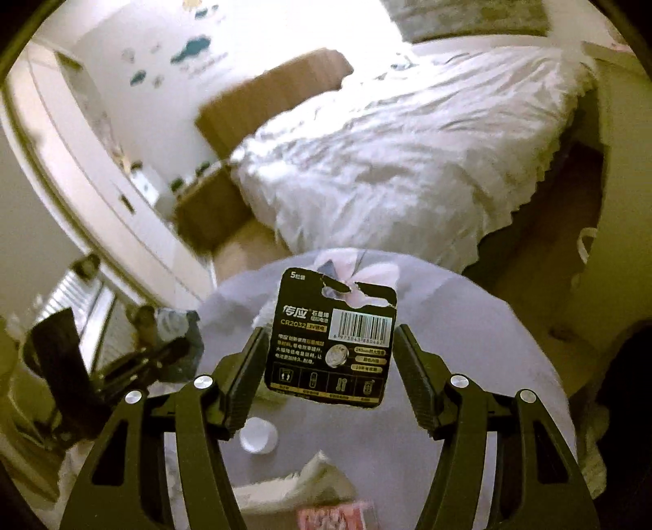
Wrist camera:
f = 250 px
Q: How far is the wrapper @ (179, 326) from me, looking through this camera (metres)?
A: Maybe 0.210m.
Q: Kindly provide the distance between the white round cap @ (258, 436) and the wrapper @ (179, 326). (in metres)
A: Around 0.130m, point to point.
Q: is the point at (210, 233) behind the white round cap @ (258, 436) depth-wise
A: yes
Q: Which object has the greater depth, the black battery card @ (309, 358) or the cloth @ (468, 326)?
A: The farther one is the cloth.
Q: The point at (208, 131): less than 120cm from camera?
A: no
